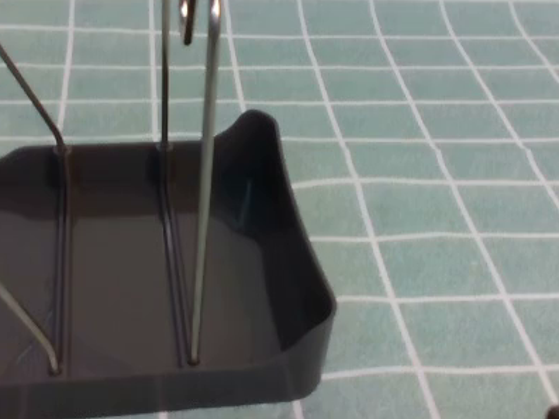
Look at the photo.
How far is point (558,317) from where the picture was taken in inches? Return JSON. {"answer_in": 15.5}
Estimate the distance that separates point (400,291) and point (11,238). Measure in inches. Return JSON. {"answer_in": 7.0}
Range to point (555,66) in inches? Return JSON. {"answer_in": 22.8}
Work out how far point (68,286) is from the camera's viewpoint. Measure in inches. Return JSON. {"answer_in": 14.5}
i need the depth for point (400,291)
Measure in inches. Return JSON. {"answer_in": 15.4}
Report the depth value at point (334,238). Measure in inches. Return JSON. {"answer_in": 16.4}
